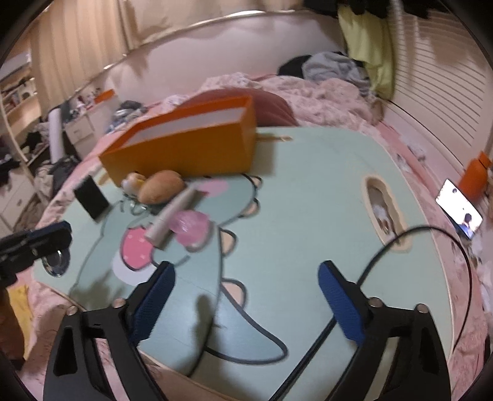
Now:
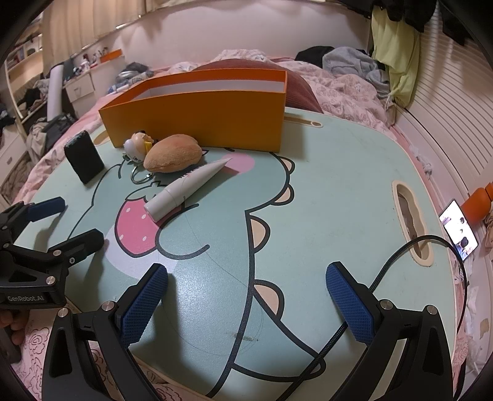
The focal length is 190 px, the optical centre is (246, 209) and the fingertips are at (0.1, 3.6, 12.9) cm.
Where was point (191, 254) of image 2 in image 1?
[176, 264]
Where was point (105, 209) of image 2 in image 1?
[113, 238]
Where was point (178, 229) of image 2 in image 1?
[167, 246]
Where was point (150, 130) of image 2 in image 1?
[142, 169]
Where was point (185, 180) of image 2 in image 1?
[170, 207]
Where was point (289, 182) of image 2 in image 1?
[256, 196]
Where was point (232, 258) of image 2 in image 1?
[206, 264]
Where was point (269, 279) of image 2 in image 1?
[235, 277]
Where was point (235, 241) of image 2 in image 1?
[209, 251]
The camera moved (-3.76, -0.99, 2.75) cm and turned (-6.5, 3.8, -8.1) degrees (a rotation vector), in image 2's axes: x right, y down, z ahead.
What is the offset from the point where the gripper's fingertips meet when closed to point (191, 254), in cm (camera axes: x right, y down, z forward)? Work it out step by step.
Match in image 1: (176, 264)
Lens distortion: too large to triangulate
Depth ≈ 12.2 cm
Right of the camera ≈ -3.7 cm
Down from the camera ≈ 3.0 cm
Offset = (right, down, depth) - fingertips = (-3.7, 3.0, 12.2) - (0.1, 3.6, 12.9) = (-3.8, -0.6, -0.7) cm
Between the fingers? maybe
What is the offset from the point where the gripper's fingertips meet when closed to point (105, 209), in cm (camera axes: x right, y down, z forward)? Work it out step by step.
Match in image 1: (113, 238)
Lens distortion: too large to triangulate
Depth ≈ 14.8 cm
Right of the camera ≈ -13.6 cm
Down from the camera ≈ 0.0 cm
Offset = (right, down, depth) - fingertips = (-13.6, 0.0, 14.8) - (0.1, 3.6, 12.9) = (-13.7, -3.6, 1.9) cm
Between the fingers? no
